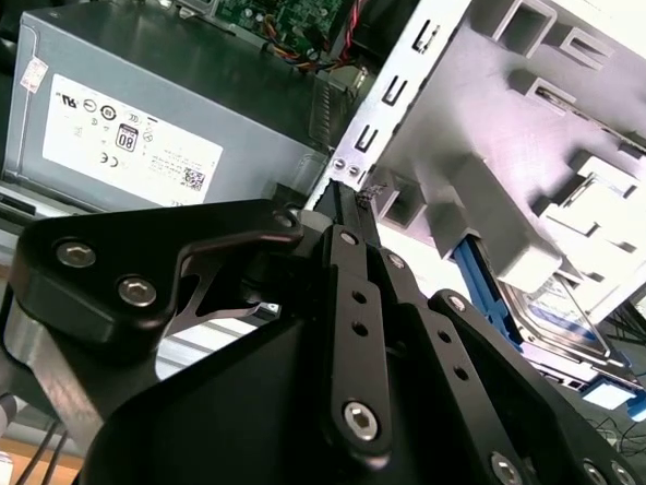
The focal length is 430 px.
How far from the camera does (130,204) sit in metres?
0.21

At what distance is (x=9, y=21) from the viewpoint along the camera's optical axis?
297 millimetres

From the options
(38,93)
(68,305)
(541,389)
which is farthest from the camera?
(38,93)

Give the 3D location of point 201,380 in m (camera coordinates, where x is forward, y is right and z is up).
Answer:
(0.067, -0.019, -0.021)

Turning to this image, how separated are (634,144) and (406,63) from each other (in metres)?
0.27

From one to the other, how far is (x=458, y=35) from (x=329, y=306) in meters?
0.29

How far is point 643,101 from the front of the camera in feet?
1.09

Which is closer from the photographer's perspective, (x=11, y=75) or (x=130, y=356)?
(x=130, y=356)

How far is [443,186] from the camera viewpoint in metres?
0.37

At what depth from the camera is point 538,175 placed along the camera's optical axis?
367 mm

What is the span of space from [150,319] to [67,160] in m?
0.17

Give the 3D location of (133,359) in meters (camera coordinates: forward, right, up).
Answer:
(0.071, -0.031, -0.019)

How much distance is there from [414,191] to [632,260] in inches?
9.46

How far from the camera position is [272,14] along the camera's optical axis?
28.9 centimetres

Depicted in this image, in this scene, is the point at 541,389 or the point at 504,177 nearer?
the point at 541,389

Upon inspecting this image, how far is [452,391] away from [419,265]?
357mm

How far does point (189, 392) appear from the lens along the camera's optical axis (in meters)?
0.06

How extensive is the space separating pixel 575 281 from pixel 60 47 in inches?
15.87

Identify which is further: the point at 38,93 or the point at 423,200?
the point at 423,200

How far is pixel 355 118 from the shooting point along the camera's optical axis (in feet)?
0.57

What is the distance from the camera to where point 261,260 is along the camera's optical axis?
10.7 centimetres

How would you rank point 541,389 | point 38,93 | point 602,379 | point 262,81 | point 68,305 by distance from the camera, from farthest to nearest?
point 602,379, point 262,81, point 38,93, point 541,389, point 68,305

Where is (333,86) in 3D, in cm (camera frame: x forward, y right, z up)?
(31.5, 0.8, 11.4)
